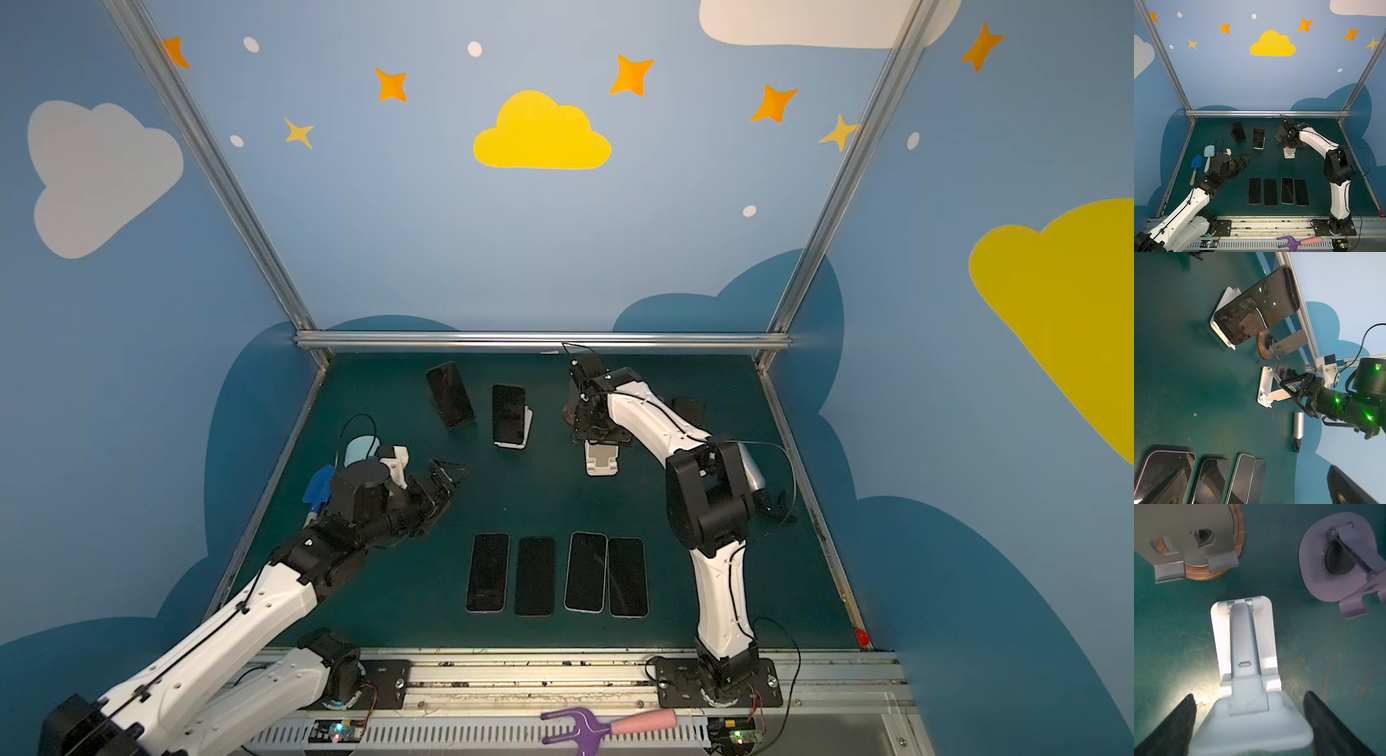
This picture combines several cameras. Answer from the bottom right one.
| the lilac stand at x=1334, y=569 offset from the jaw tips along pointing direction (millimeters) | 93 |
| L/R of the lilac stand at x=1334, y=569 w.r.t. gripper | right |
